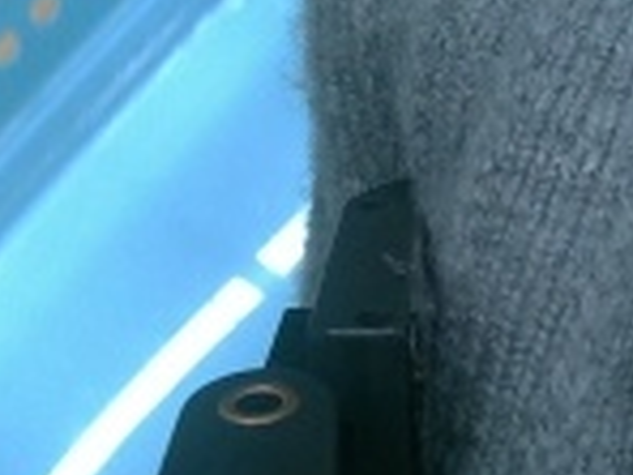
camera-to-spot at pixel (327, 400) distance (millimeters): 77
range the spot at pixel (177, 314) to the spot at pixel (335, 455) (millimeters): 184
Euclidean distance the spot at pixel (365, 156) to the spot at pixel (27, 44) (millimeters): 164
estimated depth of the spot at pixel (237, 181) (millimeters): 260
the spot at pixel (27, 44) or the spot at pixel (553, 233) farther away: spot at pixel (27, 44)
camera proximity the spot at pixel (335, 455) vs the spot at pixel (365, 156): spot at pixel (335, 455)
